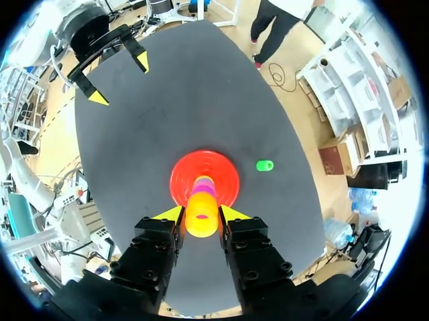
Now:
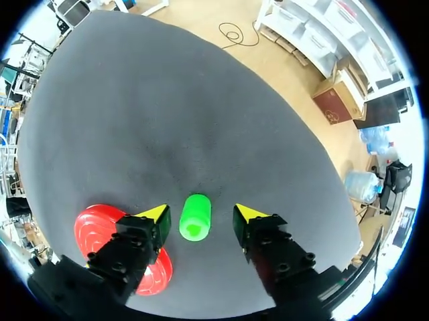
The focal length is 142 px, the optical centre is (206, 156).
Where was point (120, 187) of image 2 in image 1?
[232, 148]
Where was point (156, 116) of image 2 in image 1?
[258, 127]
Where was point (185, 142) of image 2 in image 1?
[266, 141]
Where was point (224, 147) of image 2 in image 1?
[278, 149]
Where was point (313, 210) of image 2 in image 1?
[301, 191]
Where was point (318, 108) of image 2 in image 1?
[320, 157]
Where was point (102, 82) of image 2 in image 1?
[233, 94]
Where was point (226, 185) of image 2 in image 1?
[274, 163]
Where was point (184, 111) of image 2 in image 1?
[269, 130]
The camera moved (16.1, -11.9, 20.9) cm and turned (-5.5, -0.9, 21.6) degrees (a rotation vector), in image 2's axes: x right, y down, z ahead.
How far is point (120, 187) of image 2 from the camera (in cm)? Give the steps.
In image 1: (232, 148)
Lens distortion: too large to triangulate
Depth: about 15.2 cm
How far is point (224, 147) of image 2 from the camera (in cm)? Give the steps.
In image 1: (278, 149)
Lens distortion: too large to triangulate
Depth: about 15.0 cm
